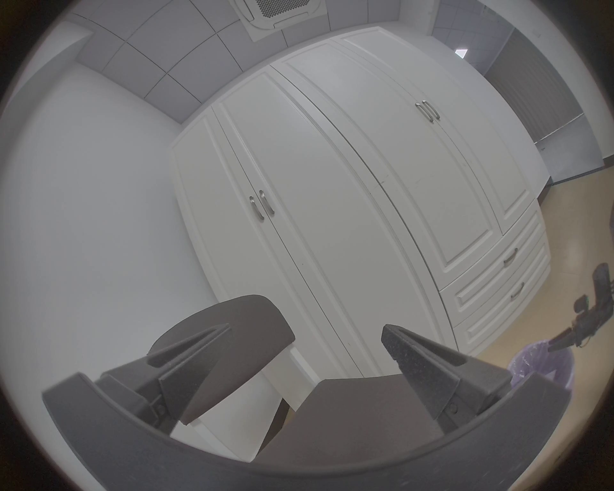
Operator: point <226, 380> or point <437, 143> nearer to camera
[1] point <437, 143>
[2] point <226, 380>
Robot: [2]
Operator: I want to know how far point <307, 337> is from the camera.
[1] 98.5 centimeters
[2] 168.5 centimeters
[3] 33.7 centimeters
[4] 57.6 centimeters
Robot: [4]
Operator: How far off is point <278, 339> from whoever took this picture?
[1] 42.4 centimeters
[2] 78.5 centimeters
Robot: [1]
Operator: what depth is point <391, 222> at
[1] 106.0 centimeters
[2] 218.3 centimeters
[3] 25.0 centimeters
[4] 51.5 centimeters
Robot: [4]
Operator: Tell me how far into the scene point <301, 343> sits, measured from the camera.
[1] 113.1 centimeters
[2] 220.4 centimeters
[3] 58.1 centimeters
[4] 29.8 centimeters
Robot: [3]
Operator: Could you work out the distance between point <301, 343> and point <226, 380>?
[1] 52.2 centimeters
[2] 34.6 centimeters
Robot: [2]
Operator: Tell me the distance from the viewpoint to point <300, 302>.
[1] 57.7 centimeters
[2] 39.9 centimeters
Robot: [1]
